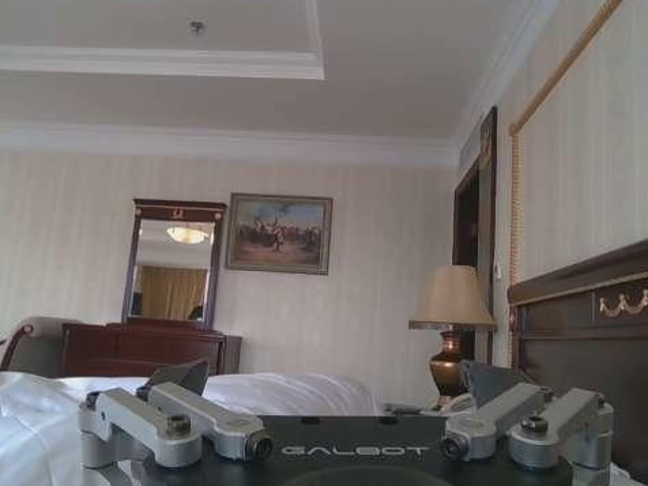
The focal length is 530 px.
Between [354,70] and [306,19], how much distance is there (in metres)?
0.445

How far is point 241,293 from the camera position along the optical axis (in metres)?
4.131

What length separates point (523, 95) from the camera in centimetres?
254.0

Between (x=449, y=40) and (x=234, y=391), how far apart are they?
2.270m

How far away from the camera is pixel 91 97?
385.0cm

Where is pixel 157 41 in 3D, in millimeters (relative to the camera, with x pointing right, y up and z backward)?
(-1027, 1242, -3262)

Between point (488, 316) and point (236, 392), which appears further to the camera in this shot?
point (488, 316)

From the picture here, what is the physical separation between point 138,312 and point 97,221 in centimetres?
84.5

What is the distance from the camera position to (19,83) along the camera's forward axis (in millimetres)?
3692

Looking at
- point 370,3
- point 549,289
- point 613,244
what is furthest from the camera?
point 370,3

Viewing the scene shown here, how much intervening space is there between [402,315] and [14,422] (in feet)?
11.024

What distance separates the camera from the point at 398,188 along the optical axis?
4.219m

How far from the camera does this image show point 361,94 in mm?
3558

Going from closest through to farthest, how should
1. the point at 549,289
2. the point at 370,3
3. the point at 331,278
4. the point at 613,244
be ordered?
the point at 613,244
the point at 549,289
the point at 370,3
the point at 331,278

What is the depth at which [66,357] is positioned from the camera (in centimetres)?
363.9

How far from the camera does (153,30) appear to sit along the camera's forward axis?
3143 millimetres

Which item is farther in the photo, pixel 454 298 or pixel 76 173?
pixel 76 173

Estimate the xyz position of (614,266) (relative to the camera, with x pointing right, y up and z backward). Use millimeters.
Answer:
(755, -60, -1396)

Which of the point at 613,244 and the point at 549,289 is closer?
the point at 613,244

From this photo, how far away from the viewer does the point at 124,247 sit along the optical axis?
167.19 inches

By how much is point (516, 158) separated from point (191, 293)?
8.574 ft

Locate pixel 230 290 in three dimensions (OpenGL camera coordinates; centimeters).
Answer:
(-72.4, -37.1, -413.8)

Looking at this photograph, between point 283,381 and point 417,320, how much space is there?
4.249 feet
